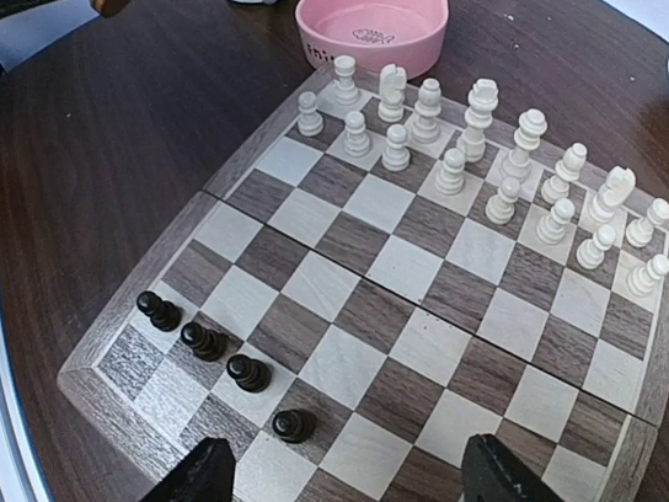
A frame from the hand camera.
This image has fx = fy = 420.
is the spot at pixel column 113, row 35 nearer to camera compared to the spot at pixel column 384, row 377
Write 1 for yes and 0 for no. 0
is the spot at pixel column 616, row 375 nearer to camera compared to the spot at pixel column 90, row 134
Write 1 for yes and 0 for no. 1
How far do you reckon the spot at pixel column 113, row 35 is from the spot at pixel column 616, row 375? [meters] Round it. 0.56
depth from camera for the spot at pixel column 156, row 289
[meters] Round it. 0.21
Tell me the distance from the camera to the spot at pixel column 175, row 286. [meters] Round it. 0.21
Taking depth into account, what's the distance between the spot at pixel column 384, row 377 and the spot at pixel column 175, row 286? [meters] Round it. 0.12
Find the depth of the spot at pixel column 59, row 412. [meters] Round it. 0.20
